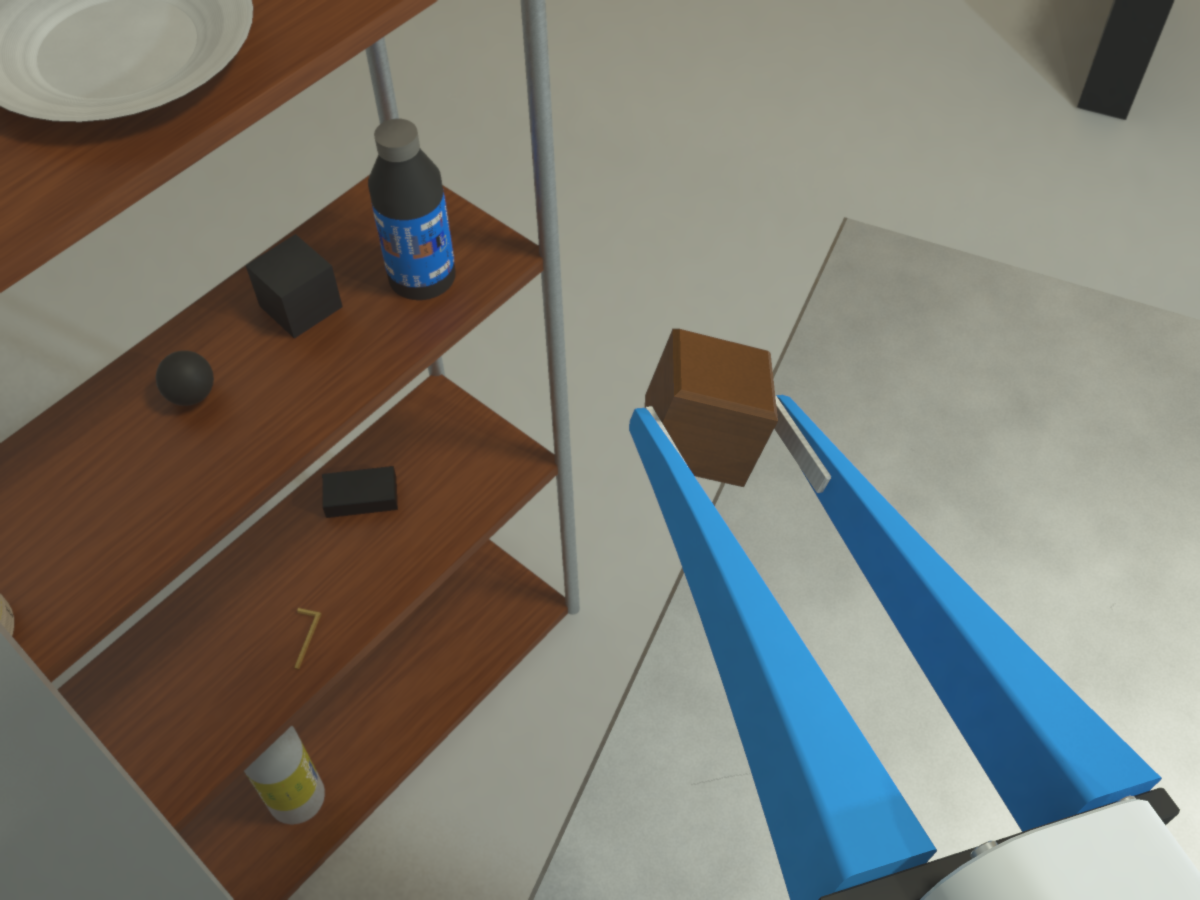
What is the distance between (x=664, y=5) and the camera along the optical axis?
2157mm

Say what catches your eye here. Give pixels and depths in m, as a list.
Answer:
- block (715, 403): 0.293 m

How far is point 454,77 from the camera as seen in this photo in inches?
80.99

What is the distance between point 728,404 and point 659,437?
0.058 feet

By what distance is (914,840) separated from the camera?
224mm

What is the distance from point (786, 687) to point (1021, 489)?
0.285 metres

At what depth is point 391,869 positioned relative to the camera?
1.329m

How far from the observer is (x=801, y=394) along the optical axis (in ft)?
1.719

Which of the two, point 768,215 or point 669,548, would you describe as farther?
point 768,215

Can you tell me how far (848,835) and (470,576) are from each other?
130.9 centimetres

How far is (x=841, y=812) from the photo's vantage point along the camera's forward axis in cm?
22.4

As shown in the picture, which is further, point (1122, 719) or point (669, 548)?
point (669, 548)

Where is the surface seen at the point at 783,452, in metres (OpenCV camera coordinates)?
(0.072, 0.001, 0.508)

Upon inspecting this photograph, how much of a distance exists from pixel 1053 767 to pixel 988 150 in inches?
72.35

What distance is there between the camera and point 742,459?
0.998 ft

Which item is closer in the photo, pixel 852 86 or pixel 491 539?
pixel 491 539

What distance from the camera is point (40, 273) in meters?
1.823

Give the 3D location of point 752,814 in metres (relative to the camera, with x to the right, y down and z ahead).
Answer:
(0.050, 0.120, 0.424)
